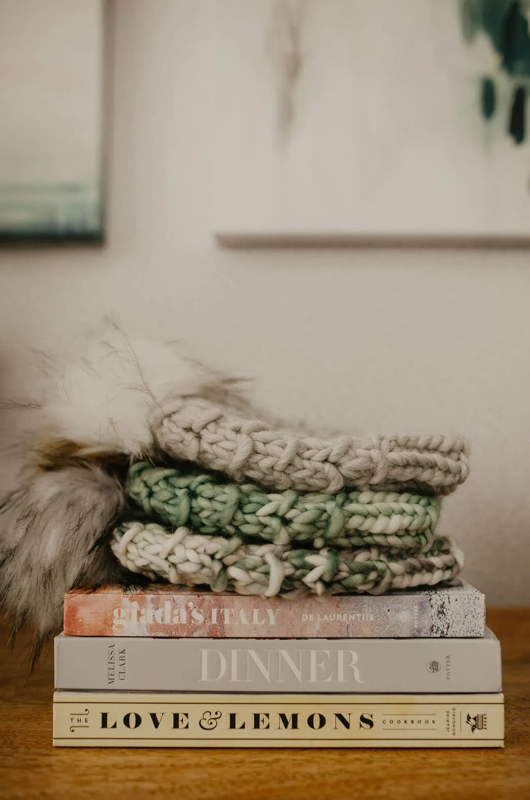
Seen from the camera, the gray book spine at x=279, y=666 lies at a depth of 49.7 cm.
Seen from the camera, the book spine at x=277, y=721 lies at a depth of 49.5 cm.
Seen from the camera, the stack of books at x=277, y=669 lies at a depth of 49.7 cm.
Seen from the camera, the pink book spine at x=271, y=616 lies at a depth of 49.9 cm.
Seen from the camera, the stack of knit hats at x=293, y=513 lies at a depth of 48.3 cm.
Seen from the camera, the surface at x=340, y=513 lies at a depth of 48.0 cm.
